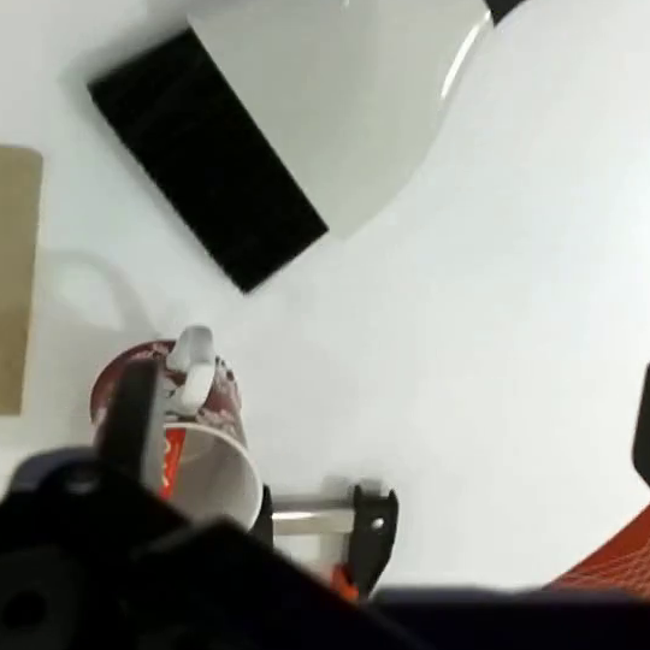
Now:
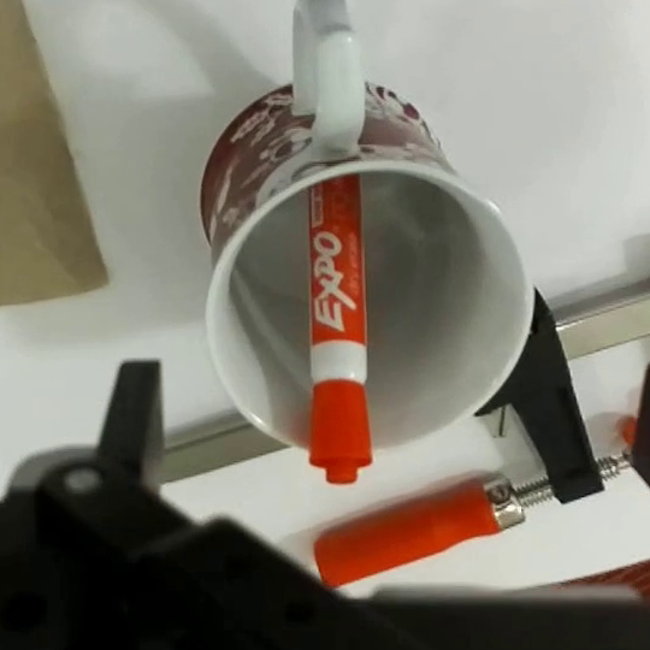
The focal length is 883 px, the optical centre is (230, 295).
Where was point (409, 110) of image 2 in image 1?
[229, 375]
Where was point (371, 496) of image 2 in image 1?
hidden
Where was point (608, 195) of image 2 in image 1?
[322, 449]
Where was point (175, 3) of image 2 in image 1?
[120, 281]
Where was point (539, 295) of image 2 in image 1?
[269, 495]
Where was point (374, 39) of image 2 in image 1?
[222, 332]
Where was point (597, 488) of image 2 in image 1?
hidden
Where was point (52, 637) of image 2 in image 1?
on the gripper
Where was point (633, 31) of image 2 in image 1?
[357, 371]
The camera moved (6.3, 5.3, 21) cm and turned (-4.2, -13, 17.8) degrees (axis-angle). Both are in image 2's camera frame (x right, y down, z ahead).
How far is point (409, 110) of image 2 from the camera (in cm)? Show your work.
Same point in image 1: (229, 375)
Lens distortion: small
Corrected for the turn = (229, 375) rotated by (4.2, 13, -17.8) degrees = (445, 277)
Disparity in y = 277 - 110 = 167 px
Pixels from centre = 277 - 295 = -18 px
Depth = (focal length × move down - pixels from centre × move ahead) / disparity = (883 × 5.3 - (-18) × 21) / 167 = (4679.9 - (-378)) / 167 = 5057.9 / 167 = 30.3 cm
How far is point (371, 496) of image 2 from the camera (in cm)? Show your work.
Same point in image 1: hidden, so can't triangulate
Depth ≈ 39.2 cm
